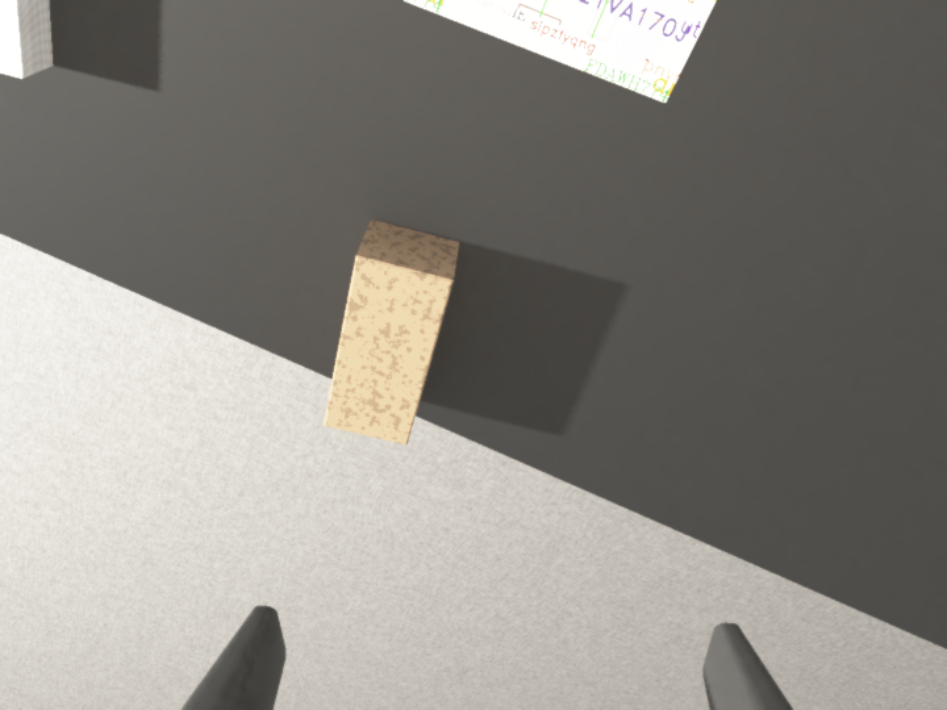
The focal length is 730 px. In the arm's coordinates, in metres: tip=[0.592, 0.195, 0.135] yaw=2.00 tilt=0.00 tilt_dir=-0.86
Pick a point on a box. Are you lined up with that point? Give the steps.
Box: at (389, 330)
Where the gripper would land: (505, 225)
Offset right in the picture ≈ -0.045 m
Offset up in the picture ≈ -0.031 m
Picture right, in the arm's axes = (cos(yaw), sin(yaw)) = (cos(2.00), sin(2.00)) = (-0.416, 0.909)
Picture up, in the arm's axes = (-sin(yaw), cos(yaw)) = (-0.909, -0.416)
Move = offset right × picture right + offset up × picture up = -0.045 × (-0.416, 0.909) + (-0.031) × (-0.909, -0.416) = (0.047, -0.028) m
New position = tip + move = (0.592, 0.195) + (0.047, -0.028) = (0.639, 0.167) m
Length of the move = √(0.047² + (-0.028)²) = 0.055 m
Lined up (within 0.02 m)? 0.055 ≥ 0.02, so no
